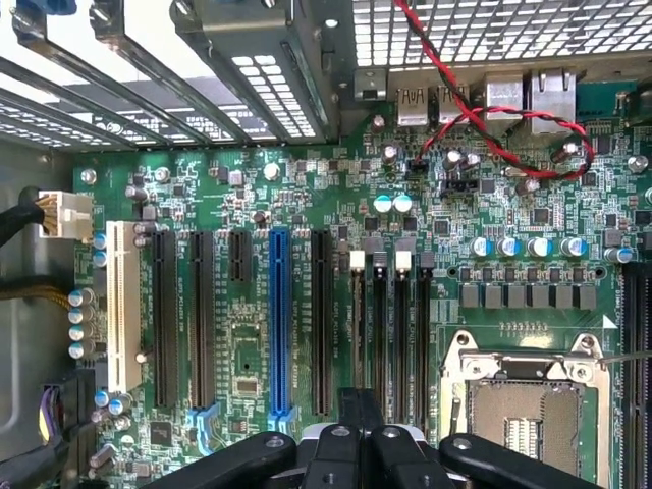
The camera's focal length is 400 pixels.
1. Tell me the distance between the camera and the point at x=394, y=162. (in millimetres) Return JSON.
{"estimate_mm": 195}
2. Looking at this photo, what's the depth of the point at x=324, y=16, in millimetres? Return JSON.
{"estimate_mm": 122}
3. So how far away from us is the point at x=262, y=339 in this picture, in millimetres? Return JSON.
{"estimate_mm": 205}
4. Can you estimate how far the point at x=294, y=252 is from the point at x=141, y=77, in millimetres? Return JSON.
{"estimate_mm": 105}
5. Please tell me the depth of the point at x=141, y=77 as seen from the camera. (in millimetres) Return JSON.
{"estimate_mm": 123}
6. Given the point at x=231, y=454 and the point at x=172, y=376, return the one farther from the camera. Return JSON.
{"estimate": "point at x=172, y=376"}
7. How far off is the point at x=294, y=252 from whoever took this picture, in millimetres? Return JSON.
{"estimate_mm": 202}
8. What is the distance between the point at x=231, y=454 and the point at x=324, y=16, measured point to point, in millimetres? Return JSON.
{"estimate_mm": 125}
